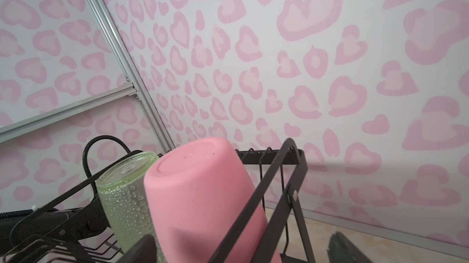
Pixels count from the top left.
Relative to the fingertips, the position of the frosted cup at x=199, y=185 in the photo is higher.
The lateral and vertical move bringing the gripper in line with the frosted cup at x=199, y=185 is 2.1cm left and 1.8cm up.
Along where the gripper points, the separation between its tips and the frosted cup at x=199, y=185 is 2.0cm.
